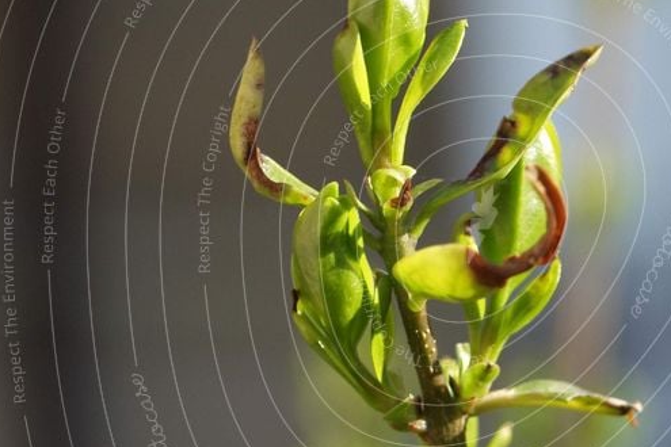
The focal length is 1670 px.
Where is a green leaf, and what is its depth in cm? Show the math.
Position in the image: (515, 129)
Edge pixels: (416, 235), (593, 46)
Size in pixels = sqrt((593 - 416)^2 + (235 - 46)^2) = 259 px
Real size: about 3.0 cm
Depth = focal length * real size / size in pixels = 1670 * 3.0 / 259 = 19.3 cm
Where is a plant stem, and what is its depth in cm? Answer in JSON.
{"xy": [441, 420], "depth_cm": 21.0}
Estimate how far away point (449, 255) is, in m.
0.190
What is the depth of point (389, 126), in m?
0.212
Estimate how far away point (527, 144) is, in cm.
19.6
